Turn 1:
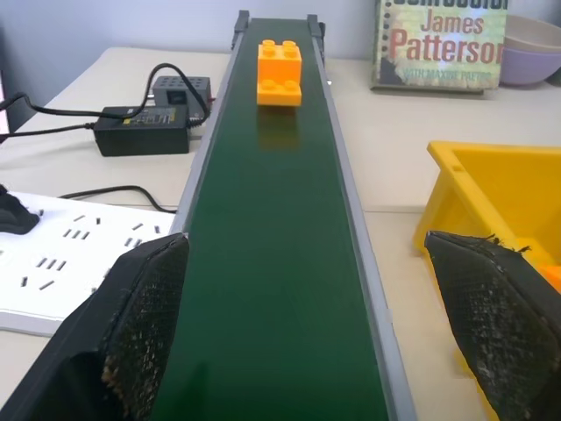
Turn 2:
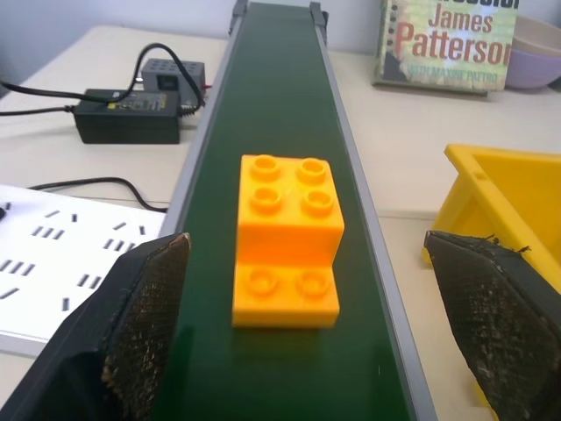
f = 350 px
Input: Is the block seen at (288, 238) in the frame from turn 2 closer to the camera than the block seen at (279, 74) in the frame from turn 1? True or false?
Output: true
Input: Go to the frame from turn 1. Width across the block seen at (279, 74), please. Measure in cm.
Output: roughly 3.4 centimetres
